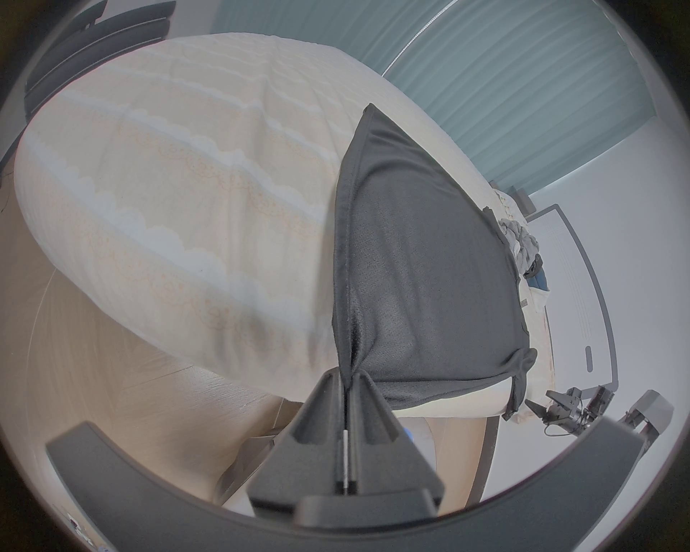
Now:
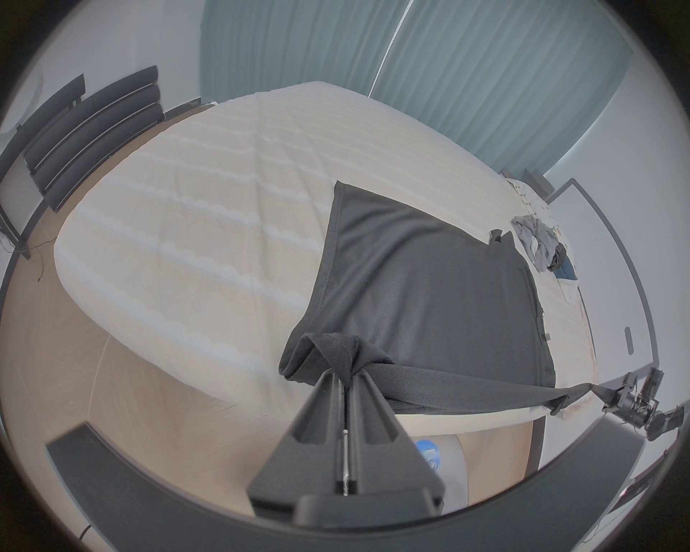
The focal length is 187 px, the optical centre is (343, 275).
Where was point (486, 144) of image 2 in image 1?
[481, 152]
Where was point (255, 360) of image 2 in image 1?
[210, 266]
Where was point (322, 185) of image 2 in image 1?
[336, 110]
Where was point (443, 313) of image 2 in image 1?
[454, 271]
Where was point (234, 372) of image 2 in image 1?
[170, 282]
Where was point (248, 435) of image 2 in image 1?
[192, 409]
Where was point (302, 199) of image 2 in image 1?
[313, 111]
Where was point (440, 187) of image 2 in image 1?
[444, 165]
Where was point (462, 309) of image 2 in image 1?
[468, 274]
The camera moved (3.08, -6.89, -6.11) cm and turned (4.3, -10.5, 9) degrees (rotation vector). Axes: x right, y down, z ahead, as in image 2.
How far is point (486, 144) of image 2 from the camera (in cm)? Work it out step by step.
Same point in image 1: (481, 152)
Lens distortion: too large to triangulate
Depth ≈ 111.5 cm
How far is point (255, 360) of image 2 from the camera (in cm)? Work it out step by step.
Same point in image 1: (210, 266)
Lens distortion: too large to triangulate
Depth ≈ 15.9 cm
